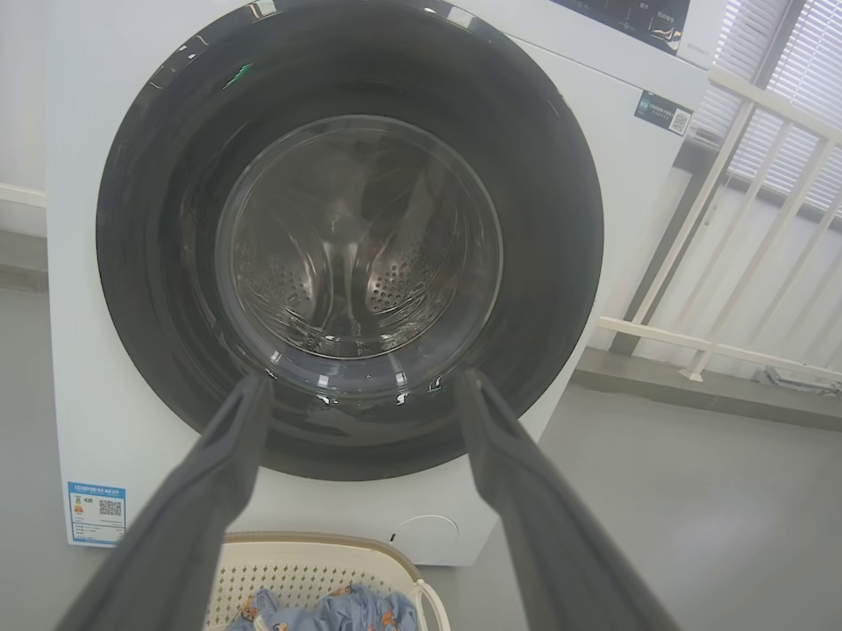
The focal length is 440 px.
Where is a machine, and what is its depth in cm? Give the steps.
Pixel: (358, 173)
Endpoints: (50, 282), (613, 282)
Apparent size = 613 - 50 = 563 px
Real size ≈ 59.3 cm
Distance = focal length × real size / apparent size = 440 × 59.3 / 563 = 46.3 cm
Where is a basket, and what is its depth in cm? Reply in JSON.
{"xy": [303, 566], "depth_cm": 54.0}
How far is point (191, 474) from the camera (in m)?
0.08
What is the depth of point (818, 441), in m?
1.64
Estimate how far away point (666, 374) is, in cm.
168.4
